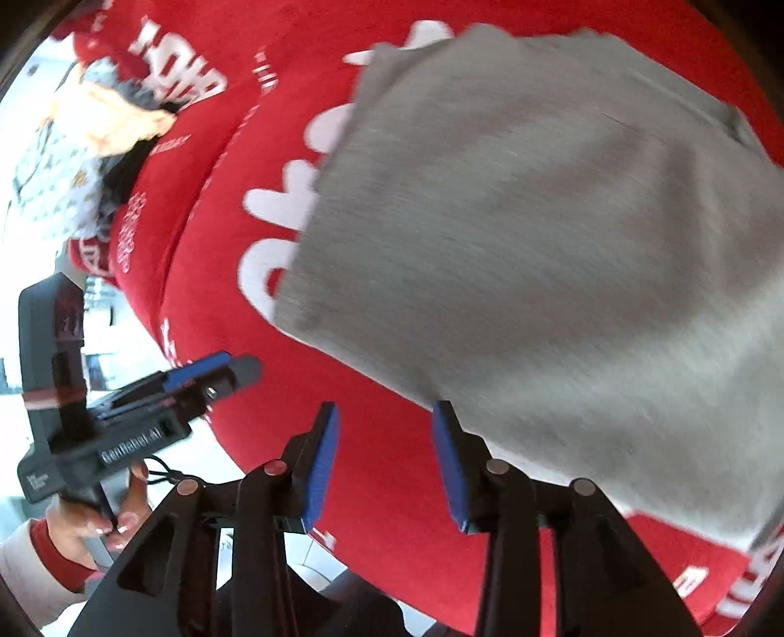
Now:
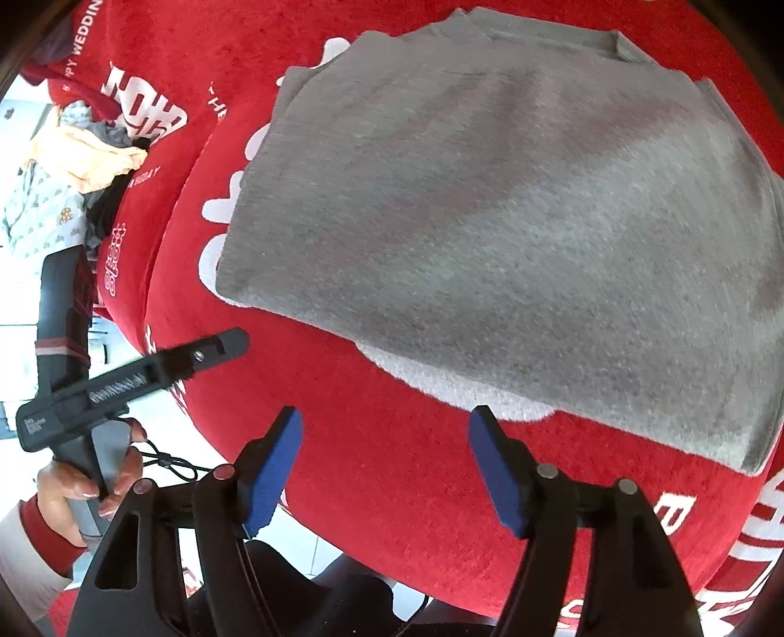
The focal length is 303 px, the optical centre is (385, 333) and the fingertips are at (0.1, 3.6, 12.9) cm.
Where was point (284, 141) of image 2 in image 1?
[380, 141]
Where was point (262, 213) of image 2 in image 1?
[347, 235]
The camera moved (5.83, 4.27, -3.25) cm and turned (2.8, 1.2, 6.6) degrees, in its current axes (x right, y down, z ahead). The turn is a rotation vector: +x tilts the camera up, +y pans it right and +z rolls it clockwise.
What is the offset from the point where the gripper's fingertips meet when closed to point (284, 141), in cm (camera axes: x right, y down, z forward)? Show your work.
Same point in image 1: (380, 141)
Lens distortion: too large to triangulate
Depth by eye ~ 18.0 cm
Right of the camera ~ -7.4 cm
Down from the camera ~ -14.0 cm
Offset = (right, down, depth) - fingertips = (-7.4, -14.0, 18.0) - (0.1, 3.6, 12.9) = (-7.5, -17.6, 5.1) cm
Between the fingers? no
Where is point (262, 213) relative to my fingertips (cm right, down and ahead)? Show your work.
Same point in image 1: (347, 235)
Lens distortion: too large to triangulate
Depth by eye ~ 19.0 cm
Right of the camera ~ -8.7 cm
Down from the camera ~ -8.5 cm
Offset = (right, down, depth) - fingertips = (-8.7, -8.5, 19.0) - (0.1, 3.6, 12.9) = (-8.8, -12.1, 6.1) cm
Between the fingers? no
